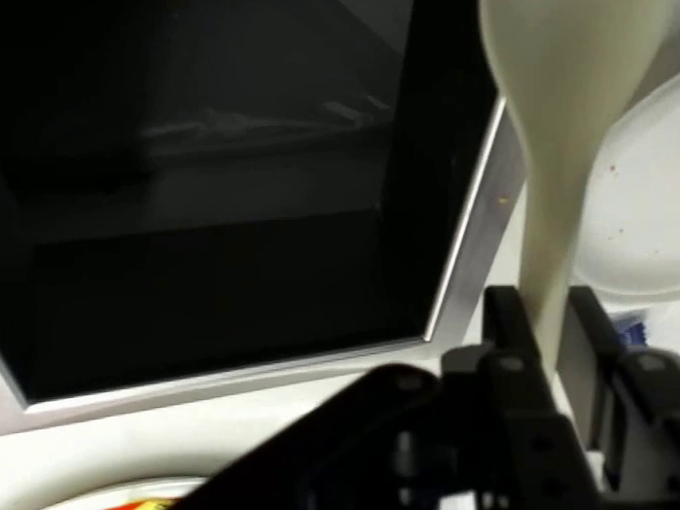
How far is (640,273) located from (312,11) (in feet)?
0.915

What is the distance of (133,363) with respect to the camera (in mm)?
273

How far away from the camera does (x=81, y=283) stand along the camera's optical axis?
29.3 cm

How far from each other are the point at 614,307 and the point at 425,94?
0.383 ft

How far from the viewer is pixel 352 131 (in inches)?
17.54

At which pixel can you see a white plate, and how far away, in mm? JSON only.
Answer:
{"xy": [660, 245], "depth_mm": 273}

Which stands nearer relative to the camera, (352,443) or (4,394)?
(352,443)

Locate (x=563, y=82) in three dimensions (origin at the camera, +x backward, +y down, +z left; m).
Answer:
(-0.140, -0.035, -0.045)

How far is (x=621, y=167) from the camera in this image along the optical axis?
0.229 meters

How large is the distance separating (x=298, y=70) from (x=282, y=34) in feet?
0.089

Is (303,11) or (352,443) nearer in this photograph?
(352,443)

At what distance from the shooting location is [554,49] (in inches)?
5.45

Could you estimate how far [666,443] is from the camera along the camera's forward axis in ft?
0.320

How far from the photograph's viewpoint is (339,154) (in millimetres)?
452

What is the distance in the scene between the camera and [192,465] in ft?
1.093

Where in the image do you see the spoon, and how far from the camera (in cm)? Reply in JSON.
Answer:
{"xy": [576, 17], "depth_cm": 13.6}

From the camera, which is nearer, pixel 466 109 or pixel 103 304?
pixel 466 109

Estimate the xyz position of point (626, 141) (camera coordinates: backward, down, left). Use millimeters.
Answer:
(-200, -33, -83)

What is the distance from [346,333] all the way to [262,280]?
43mm
